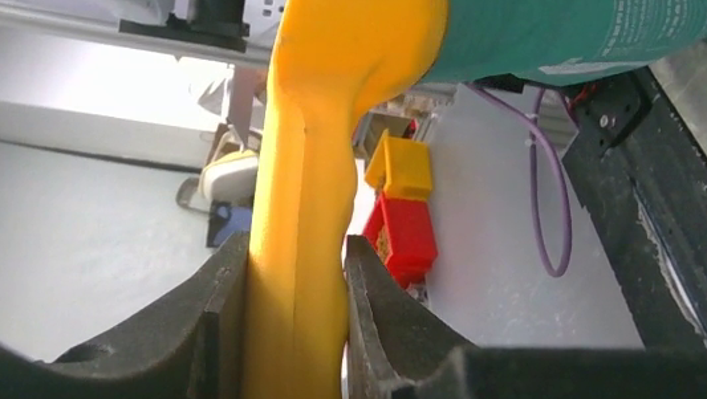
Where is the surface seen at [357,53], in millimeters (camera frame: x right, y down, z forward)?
(1, -35, 138)

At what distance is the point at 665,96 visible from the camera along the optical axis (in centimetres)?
46.5

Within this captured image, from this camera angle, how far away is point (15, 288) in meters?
2.968

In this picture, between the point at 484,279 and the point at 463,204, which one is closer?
the point at 484,279

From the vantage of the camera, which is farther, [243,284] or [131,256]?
[131,256]

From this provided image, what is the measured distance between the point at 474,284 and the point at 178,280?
8.965ft

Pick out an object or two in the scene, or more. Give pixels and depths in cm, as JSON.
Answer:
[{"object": "scoop", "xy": [344, 36], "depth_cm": 13.7}]

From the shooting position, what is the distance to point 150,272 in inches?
125.88

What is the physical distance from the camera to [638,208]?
0.470m

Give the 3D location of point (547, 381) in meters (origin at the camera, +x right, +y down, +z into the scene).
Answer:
(0.011, 0.010, 0.033)

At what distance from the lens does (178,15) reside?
1.893ft

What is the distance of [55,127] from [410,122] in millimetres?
3006

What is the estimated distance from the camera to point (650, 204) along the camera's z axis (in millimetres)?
460

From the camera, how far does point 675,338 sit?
1.372ft

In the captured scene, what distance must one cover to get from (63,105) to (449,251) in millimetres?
3131

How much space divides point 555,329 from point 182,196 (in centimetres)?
321.5

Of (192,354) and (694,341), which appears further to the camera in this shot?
(694,341)

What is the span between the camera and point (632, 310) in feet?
1.518
